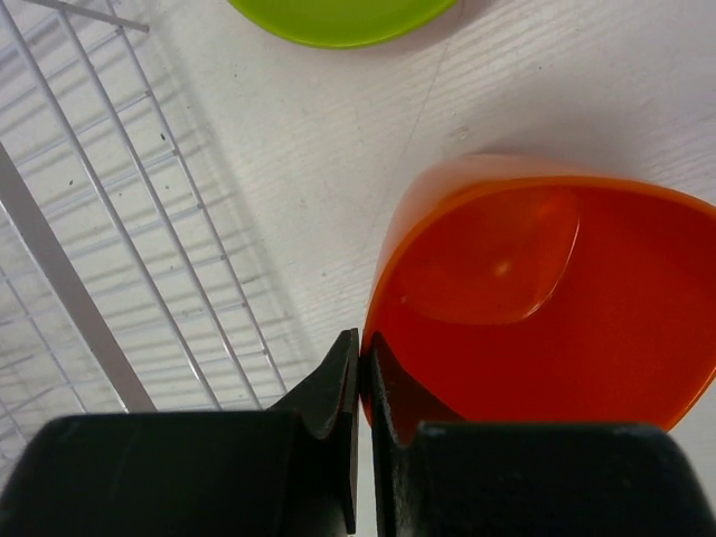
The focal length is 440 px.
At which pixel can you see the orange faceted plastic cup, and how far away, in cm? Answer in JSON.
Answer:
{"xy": [537, 302], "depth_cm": 19.8}

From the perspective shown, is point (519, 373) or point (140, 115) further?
point (140, 115)

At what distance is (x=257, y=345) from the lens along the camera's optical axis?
0.282m

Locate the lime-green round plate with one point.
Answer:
(335, 16)

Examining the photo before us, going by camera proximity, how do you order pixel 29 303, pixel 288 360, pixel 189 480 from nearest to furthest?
pixel 189 480, pixel 288 360, pixel 29 303

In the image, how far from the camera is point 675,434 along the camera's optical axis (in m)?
0.214

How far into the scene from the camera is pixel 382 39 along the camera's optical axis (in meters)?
0.157

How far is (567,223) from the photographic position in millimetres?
182

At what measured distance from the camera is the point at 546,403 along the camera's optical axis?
17.1 cm

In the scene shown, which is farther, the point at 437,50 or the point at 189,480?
the point at 437,50

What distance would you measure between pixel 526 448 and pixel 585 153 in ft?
0.582

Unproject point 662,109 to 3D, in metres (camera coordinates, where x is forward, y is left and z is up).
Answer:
(0.164, -0.112, 0.063)

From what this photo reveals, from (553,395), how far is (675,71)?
0.423 feet

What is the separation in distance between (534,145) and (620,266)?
0.197ft

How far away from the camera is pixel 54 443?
0.109ft

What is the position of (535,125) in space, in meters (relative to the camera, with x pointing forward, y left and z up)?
(0.181, -0.070, 0.062)

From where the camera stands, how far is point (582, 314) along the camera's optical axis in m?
0.181

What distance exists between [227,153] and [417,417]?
0.651ft

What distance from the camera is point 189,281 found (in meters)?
0.280
